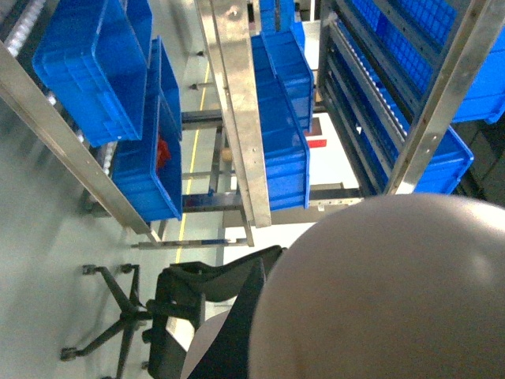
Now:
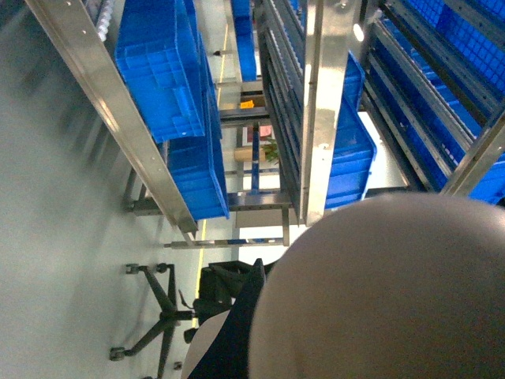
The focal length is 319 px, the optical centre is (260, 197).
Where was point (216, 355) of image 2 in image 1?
on the gripper
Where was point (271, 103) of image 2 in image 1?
hidden
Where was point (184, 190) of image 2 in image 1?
[131, 192]
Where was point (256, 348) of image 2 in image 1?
on the gripper
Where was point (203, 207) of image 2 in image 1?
[153, 209]
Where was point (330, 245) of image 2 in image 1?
on the gripper
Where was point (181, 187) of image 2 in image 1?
[127, 189]
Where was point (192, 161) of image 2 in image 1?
[135, 164]
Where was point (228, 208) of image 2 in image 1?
[181, 210]
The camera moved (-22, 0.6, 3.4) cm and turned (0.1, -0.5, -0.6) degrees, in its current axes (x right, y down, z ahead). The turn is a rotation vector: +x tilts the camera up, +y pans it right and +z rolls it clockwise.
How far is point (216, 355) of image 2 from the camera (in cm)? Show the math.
Same point in image 1: it moves with the camera, so can't triangulate
Estimated depth ≈ 9.9 cm
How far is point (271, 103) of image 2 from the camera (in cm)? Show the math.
Same point in image 1: hidden, so can't triangulate
Estimated depth ≈ 190.5 cm
